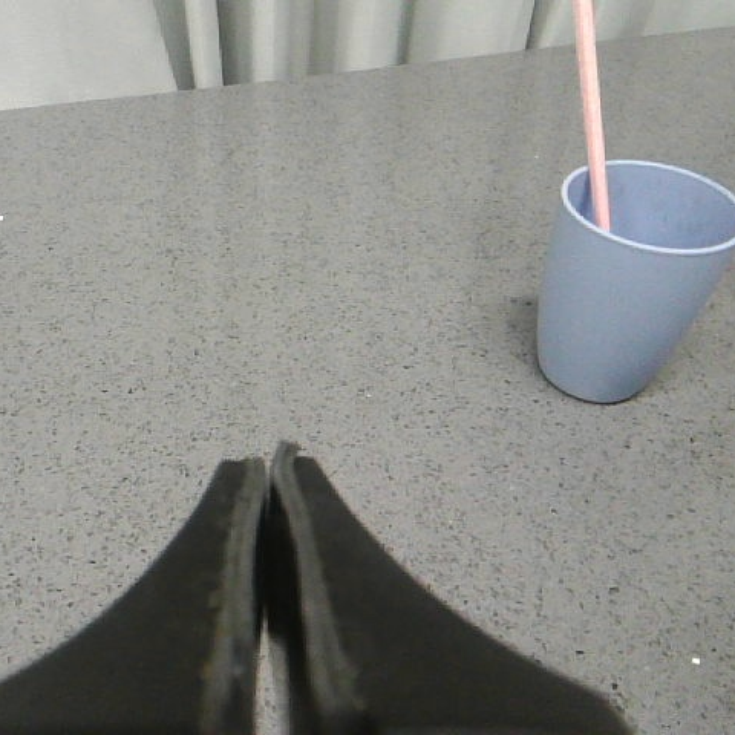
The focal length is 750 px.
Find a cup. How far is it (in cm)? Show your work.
Location: (623, 291)
Opposite edges: (551, 380), (678, 169)
Apparent size = √((678 − 551)² + (380 − 169)²) = 246 px
Real size ≈ 11.6 cm
Distance from the camera = focal length × real size ÷ apparent size = 750 × 11.6 ÷ 246 = 35.4 cm
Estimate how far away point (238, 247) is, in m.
0.495
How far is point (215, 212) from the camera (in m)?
0.526
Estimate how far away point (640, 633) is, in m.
0.296
